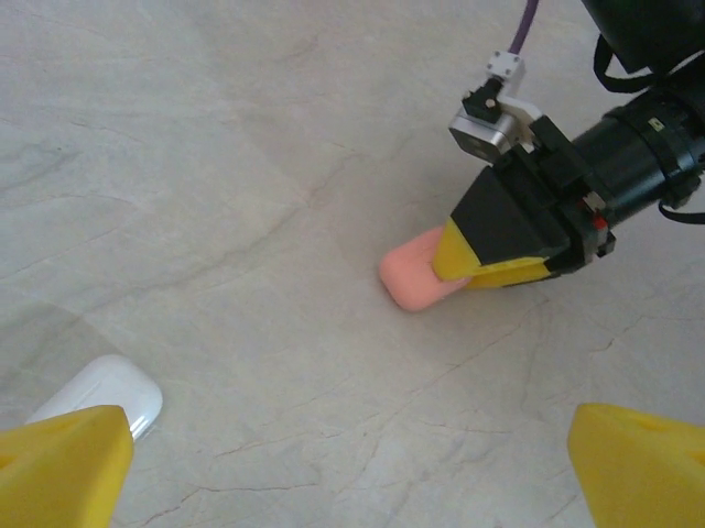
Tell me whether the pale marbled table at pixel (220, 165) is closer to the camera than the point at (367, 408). no
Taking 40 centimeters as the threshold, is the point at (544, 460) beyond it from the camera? no
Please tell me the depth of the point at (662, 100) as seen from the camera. About 22.9 centimeters from the camera.
